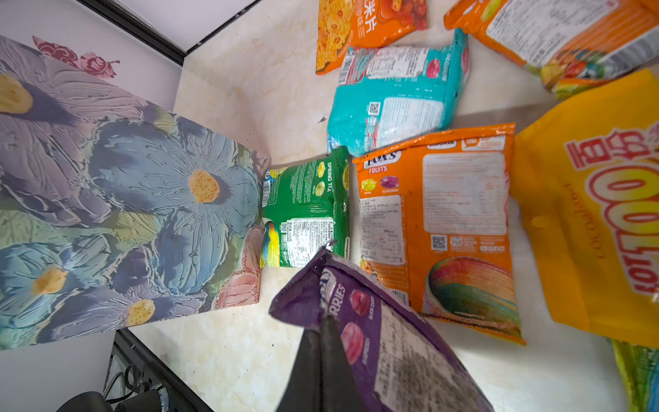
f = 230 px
### In this image, which is closer: the surface at (217, 259) or the surface at (432, 139)?
surface at (432, 139)

### Do you think the surface at (553, 341) or the surface at (193, 67) is closer to the camera?
surface at (553, 341)

### Need the closer of the surface at (136, 235) and the surface at (104, 25) to the camera.
surface at (136, 235)

### So how far is the surface at (104, 25) from the surface at (136, 235), in centimeters? A rough figure will do. Just the number.
70

### the camera and the surface at (232, 215) more than 20 cm apart?
Yes

### How far is the surface at (432, 139) to the surface at (232, 215), in centimeters? A rough figure will do. Just the number.
24

